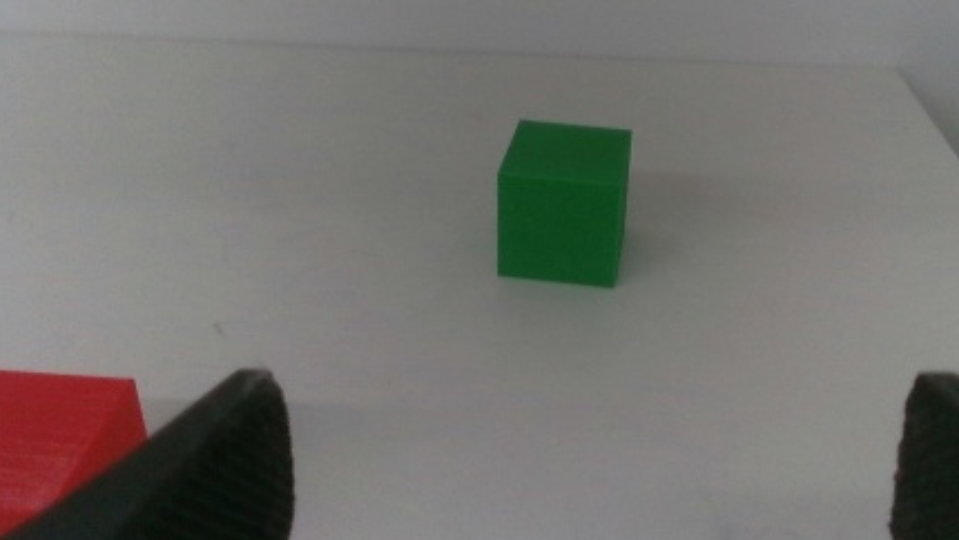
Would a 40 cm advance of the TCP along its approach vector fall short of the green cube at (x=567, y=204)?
no
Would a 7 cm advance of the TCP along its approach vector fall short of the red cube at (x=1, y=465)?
yes
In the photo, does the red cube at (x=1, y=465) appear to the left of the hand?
yes
